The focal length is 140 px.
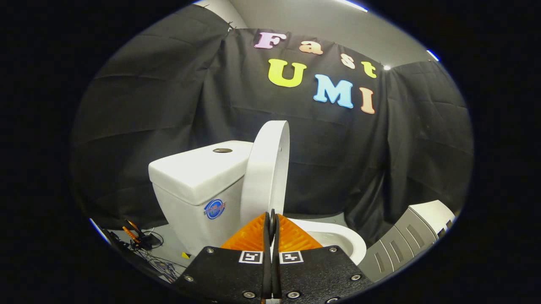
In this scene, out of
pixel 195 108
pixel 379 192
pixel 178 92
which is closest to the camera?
pixel 178 92

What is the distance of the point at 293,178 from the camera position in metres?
1.053

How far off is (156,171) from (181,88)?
90.0cm

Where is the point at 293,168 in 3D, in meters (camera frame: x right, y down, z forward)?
(0.144, 0.095, 1.038)

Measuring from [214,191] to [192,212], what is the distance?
0.051 meters

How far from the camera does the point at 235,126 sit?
0.976m

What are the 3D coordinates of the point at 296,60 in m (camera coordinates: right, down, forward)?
(0.194, -1.002, 0.938)

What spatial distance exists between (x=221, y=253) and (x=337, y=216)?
139.9 centimetres

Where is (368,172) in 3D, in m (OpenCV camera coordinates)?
(0.861, 0.156, 1.058)

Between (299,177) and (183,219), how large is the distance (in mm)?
954

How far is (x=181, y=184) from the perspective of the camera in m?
0.142

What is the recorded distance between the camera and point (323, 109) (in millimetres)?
986

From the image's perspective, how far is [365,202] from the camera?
1023mm

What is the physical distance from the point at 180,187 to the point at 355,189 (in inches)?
53.49

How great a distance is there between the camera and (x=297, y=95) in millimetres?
976

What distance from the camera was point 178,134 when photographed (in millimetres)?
747

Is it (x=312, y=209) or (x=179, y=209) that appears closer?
(x=179, y=209)

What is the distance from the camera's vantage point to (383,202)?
2.917 feet

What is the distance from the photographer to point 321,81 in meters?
0.960

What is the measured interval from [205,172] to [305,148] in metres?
0.909

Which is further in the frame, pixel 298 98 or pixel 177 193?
pixel 298 98

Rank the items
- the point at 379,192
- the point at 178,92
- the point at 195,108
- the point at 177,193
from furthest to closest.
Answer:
1. the point at 379,192
2. the point at 195,108
3. the point at 178,92
4. the point at 177,193

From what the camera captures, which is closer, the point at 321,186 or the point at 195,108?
the point at 195,108
